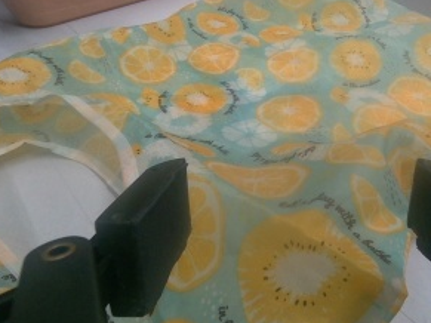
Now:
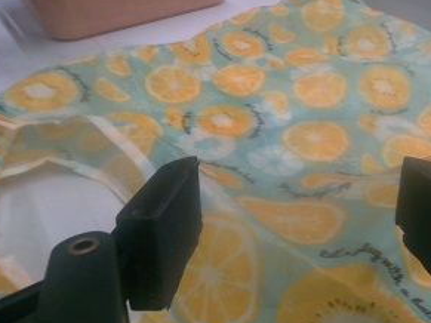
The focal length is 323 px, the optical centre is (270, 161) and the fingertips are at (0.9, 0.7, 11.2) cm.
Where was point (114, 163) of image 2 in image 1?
[92, 142]
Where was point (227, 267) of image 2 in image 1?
[194, 222]
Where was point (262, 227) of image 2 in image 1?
[227, 185]
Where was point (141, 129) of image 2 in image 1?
[115, 106]
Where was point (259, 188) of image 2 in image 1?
[232, 158]
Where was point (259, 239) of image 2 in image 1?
[222, 194]
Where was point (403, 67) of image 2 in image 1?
[375, 40]
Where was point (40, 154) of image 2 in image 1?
[18, 137]
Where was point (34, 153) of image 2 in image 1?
[12, 136]
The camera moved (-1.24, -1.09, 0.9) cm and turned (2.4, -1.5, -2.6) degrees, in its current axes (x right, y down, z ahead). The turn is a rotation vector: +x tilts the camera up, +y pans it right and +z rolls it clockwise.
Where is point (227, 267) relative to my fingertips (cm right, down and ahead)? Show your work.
Match in image 1: (194, 222)
Lens distortion: small
Without the rotation = (194, 222) rotated by (-2.4, 1.5, 2.6) degrees = (199, 232)
Shift in y = 232 - 267 = -35 px
Pixels from centre = 232 - 161 = 71 px
Depth = (focal length * move down - pixels from centre * move ahead) / shift = (323 * (-1.09) - 71 * 0.9) / (-35) = (-352.07 - 63.9) / (-35) = -415.97 / (-35) = 11.9 cm
Right of the camera = (x - centre x) * depth / focal length = (227 - 270) * 11.9 / 323 = -1.6 cm
Down from the camera = (y - centre y) * depth / focal length = (267 - 161) * 11.9 / 323 = 3.9 cm
From the fingertips = (right, down, depth) - fingertips = (-1.6, 3.9, 11.9) - (0.9, 0.7, 11.2) = (-2.5, 3.2, 0.7) cm
Between the fingers? no
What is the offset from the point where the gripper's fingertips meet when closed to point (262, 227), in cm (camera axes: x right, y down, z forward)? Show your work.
Match in image 1: (227, 185)
Lens distortion: small
Without the rotation = (227, 185) rotated by (-2.4, 1.5, 2.6) degrees = (234, 197)
Shift in y = 197 - 227 = -30 px
Pixels from centre = 197 - 161 = 36 px
Depth = (focal length * move down - pixels from centre * move ahead) / shift = (323 * (-1.09) - 36 * 0.9) / (-30) = (-352.07 - 32.4) / (-30) = -384.47 / (-30) = 12.8 cm
Right of the camera = (x - centre x) * depth / focal length = (262 - 270) * 12.8 / 323 = -0.3 cm
Down from the camera = (y - centre y) * depth / focal length = (227 - 161) * 12.8 / 323 = 2.6 cm
From the fingertips = (right, down, depth) - fingertips = (-0.3, 2.6, 12.8) - (0.9, 0.7, 11.2) = (-1.2, 1.9, 1.6) cm
Between the fingers? no
